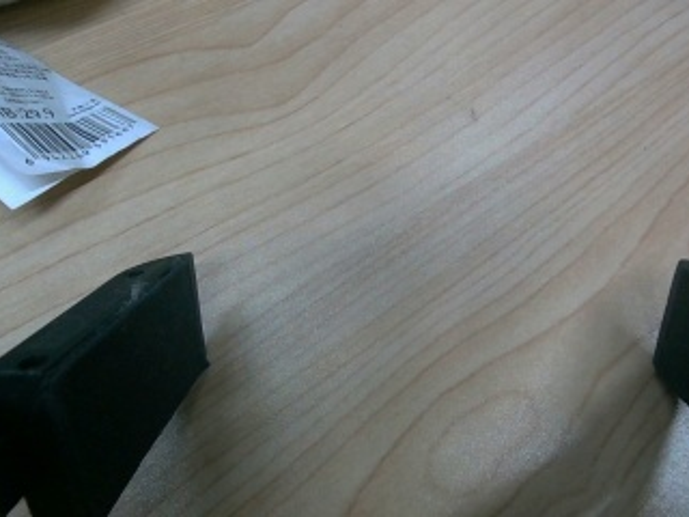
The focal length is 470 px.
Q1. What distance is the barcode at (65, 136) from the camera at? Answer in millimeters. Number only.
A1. 118

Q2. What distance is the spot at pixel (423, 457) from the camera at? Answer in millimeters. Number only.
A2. 87

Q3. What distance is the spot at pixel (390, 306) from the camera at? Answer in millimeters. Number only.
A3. 100

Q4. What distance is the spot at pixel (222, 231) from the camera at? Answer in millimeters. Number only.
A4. 111

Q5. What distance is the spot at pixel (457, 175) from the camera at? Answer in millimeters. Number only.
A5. 113

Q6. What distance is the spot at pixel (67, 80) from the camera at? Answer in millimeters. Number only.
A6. 135

